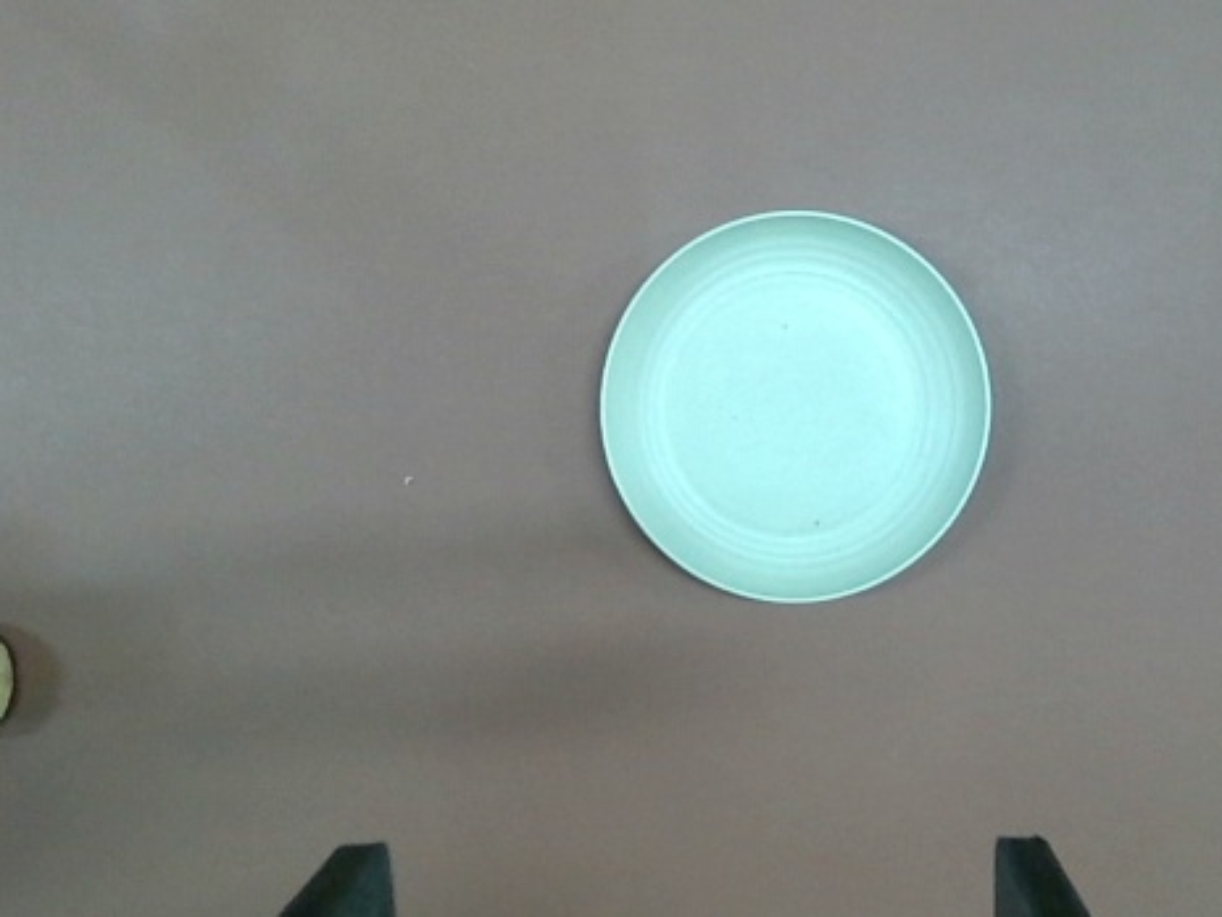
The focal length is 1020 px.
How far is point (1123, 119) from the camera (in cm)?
59.6
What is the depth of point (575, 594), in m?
0.625
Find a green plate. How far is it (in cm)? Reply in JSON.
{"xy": [794, 372], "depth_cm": 60.9}
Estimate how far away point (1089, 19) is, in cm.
59.1
